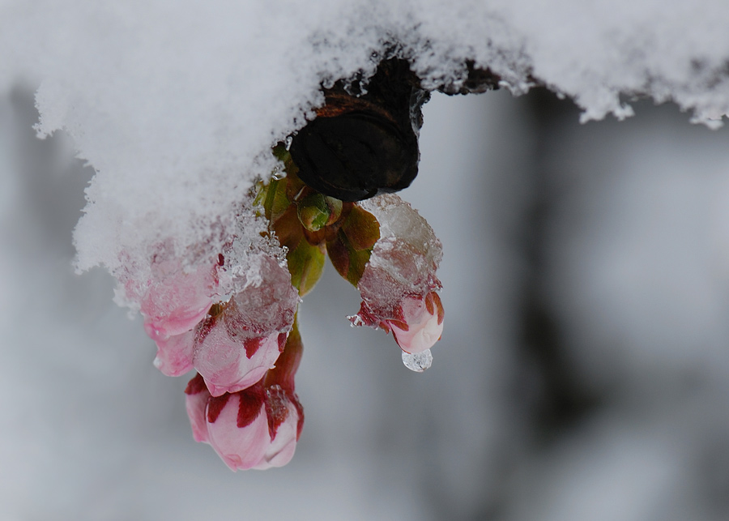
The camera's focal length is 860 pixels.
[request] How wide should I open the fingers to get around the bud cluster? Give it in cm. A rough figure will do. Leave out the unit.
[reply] 3
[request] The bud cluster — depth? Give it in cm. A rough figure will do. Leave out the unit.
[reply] 8
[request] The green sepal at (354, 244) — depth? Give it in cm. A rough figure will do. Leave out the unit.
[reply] 9
